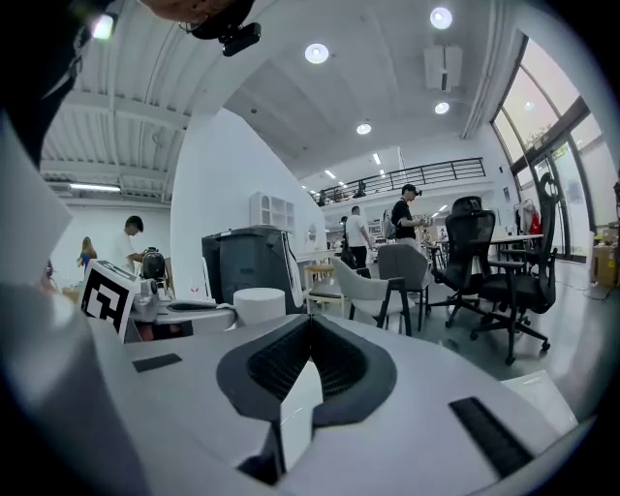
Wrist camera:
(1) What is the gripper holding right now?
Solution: The gripper doesn't seem to be holding anything.
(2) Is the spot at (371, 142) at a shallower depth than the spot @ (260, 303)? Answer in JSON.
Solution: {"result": false}
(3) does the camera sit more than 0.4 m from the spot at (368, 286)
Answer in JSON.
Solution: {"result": true}
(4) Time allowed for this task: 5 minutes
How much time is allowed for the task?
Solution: The task is allowed 5 minutes.
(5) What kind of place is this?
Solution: A large, bright indoor workspace
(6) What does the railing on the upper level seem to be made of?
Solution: The railing seems to be made of dark metal.
